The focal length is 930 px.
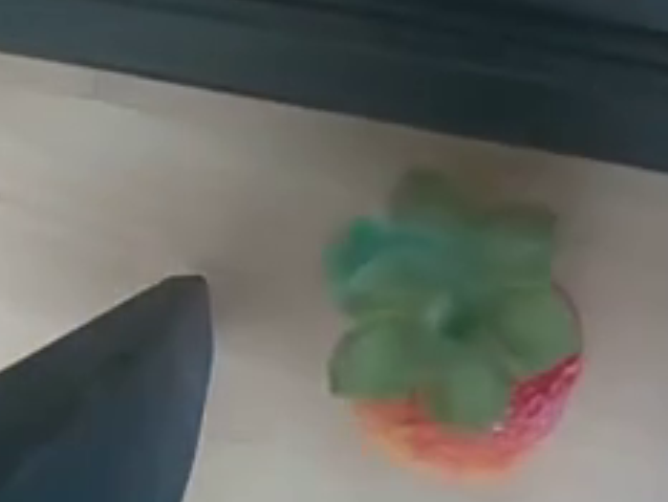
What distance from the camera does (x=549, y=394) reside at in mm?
99

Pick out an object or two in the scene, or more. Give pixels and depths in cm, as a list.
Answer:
- toy strawberry (457, 354): 9.6 cm

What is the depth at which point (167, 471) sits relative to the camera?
0.090 m

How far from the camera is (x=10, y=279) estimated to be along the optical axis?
11.3cm

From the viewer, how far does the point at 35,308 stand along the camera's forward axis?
113 mm

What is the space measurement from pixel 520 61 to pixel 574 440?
0.046 metres

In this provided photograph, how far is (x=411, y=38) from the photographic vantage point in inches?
3.34

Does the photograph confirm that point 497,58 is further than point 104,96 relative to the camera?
No

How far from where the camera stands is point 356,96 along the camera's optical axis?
0.282 feet

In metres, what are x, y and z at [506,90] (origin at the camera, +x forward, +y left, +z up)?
(0.084, -0.016, 0.015)

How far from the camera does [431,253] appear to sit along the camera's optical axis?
99mm

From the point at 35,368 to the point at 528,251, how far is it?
0.050m

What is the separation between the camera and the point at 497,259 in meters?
0.098

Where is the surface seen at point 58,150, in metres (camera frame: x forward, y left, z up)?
(0.109, 0.031, 0.012)

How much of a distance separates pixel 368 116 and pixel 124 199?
0.035 m

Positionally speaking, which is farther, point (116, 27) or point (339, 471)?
point (339, 471)

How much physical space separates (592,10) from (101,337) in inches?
2.10
